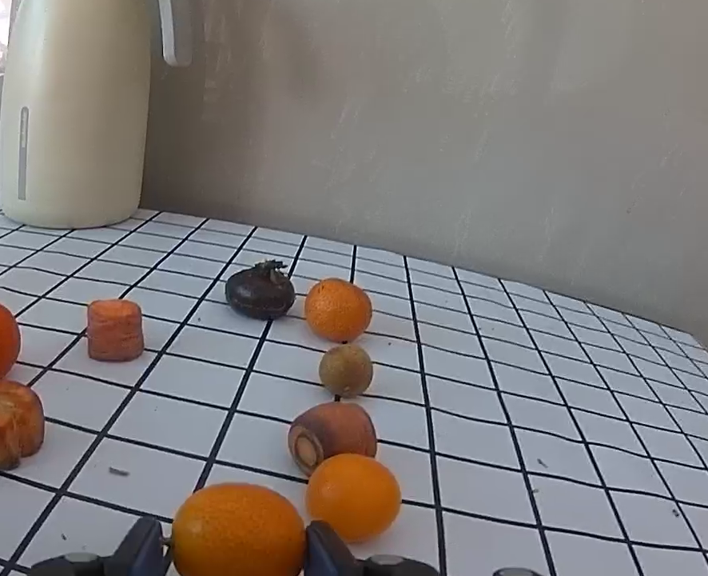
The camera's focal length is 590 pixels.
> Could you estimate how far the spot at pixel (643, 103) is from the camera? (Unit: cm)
The depth is 54.9 cm.
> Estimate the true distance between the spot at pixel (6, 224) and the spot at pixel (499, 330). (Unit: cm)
They're about 42.1 cm apart.
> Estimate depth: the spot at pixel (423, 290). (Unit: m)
Maybe 0.494 m.
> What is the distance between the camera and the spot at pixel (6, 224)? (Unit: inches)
It's 18.1 in away.
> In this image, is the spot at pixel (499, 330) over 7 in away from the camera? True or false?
True
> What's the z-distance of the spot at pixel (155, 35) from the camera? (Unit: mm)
The camera is 515 mm from the spot at pixel (155, 35).
